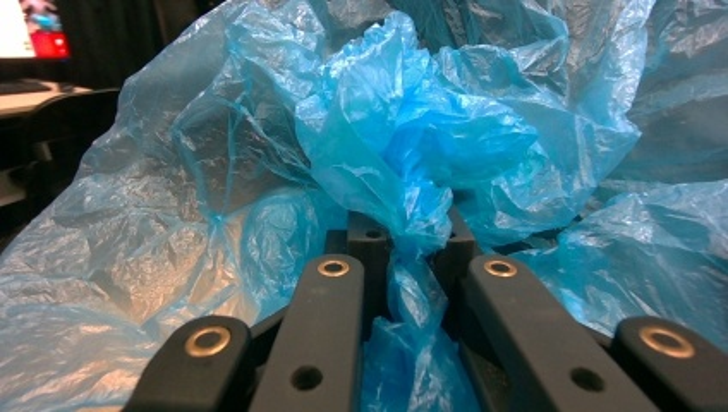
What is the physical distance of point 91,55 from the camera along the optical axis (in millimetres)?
1845

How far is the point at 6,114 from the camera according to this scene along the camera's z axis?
1.283 metres

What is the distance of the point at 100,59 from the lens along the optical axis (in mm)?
1886

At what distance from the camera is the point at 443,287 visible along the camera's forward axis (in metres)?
0.085

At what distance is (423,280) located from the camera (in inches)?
3.33

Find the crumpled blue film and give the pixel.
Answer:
(404,163)

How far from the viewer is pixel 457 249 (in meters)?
0.082

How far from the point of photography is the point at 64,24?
1.708 metres
